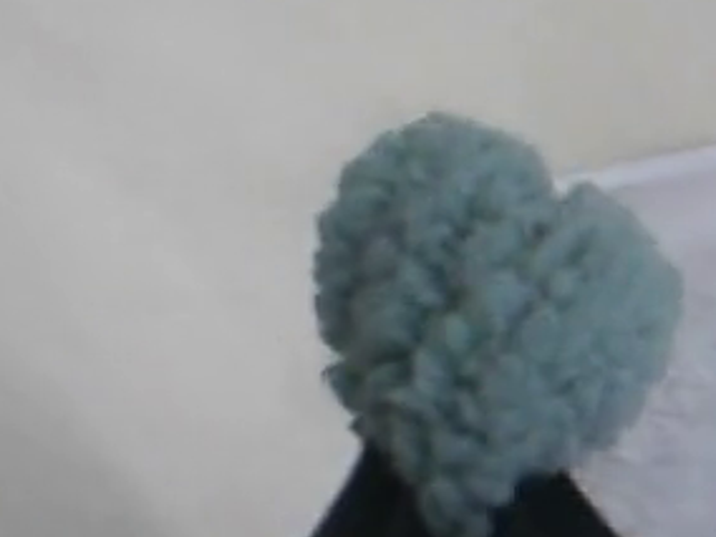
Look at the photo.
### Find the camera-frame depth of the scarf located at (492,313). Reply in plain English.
Looks like 4.2 in.

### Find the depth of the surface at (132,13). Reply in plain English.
Looks like 14.8 in.

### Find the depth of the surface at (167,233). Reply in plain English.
Looks like 14.3 in.

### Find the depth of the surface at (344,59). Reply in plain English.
Looks like 14.9 in.

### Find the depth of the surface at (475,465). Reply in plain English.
Looks like 4.2 in.

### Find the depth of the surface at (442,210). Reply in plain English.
Looks like 4.5 in.

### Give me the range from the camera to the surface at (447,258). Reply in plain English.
It's roughly 4.4 in from the lens.

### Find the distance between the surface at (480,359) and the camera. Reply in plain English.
4.3 in.

